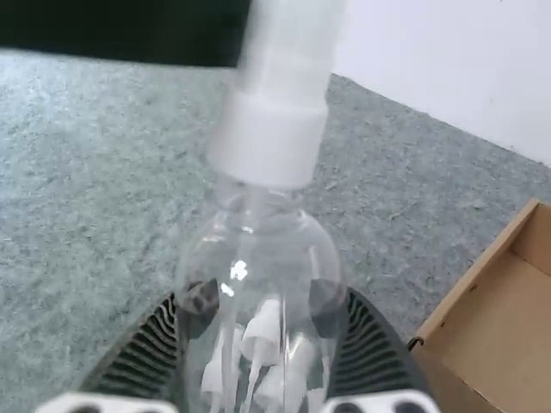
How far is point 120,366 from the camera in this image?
0.086 metres

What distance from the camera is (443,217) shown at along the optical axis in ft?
1.226

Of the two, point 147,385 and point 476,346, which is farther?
point 476,346

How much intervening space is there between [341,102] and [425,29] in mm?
133

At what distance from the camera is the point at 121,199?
0.330 m

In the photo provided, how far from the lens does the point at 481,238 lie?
1.194ft

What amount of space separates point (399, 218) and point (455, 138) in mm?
174

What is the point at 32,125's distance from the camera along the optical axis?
15.11 inches

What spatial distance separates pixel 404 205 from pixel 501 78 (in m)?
0.214

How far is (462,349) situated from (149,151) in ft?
1.050

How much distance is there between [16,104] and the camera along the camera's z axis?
407mm

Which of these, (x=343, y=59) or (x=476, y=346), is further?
(x=343, y=59)

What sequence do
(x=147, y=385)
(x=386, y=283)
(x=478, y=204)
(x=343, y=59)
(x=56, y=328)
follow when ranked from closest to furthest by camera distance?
(x=147, y=385)
(x=56, y=328)
(x=386, y=283)
(x=478, y=204)
(x=343, y=59)

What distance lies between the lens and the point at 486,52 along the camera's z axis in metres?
0.449

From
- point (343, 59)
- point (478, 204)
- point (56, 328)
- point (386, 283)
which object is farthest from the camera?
point (343, 59)

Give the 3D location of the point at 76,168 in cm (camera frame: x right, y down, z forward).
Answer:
(-18.5, -3.5, 34.9)

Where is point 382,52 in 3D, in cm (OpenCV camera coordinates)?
(13.3, -20.8, 52.3)

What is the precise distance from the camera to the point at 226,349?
10.5cm

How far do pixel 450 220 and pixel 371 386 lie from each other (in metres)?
0.321

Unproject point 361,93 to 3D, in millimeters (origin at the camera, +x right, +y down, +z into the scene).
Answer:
(103, -151, 513)

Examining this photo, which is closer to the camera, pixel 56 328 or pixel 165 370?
pixel 165 370

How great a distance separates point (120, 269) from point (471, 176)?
0.362 m

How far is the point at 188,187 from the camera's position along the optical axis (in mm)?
350
